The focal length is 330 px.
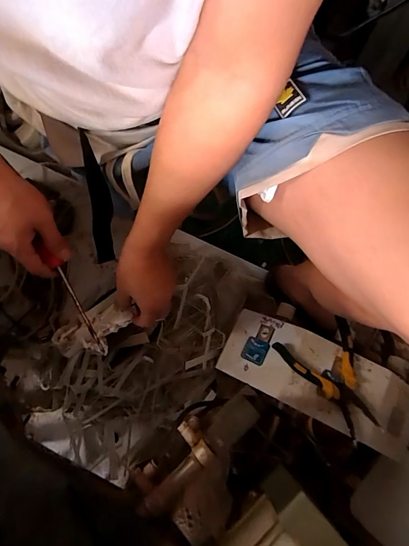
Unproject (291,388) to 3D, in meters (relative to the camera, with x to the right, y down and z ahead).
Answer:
(0.135, 0.179, 0.512)

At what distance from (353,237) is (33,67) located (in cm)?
28.1

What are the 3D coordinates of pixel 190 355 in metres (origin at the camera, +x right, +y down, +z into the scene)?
(-0.027, 0.161, 0.647)

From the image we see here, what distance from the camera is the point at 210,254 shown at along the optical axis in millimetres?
718

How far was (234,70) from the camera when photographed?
24.6 centimetres

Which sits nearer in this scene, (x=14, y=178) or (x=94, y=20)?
(x=94, y=20)

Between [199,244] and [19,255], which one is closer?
[19,255]

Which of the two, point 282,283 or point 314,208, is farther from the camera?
point 282,283

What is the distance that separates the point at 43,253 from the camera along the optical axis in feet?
1.45

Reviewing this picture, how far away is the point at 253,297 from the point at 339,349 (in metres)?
0.20

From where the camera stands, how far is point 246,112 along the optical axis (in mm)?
267

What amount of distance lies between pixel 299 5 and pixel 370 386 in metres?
0.51

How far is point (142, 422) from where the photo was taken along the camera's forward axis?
0.63 metres

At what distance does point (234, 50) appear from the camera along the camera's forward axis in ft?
0.77

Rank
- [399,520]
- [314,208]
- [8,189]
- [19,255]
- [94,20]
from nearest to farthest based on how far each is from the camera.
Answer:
[94,20]
[314,208]
[8,189]
[19,255]
[399,520]

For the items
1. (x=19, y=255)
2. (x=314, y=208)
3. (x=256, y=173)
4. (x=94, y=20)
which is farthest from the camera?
(x=19, y=255)

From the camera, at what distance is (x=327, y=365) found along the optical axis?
0.52m

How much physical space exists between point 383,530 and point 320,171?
0.59 m

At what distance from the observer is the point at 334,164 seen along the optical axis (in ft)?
0.84

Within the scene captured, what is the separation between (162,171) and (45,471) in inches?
12.74

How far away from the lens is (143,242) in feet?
1.35

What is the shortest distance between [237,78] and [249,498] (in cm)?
65.6

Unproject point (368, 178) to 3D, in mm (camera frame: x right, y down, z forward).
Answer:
(119, -69, 240)
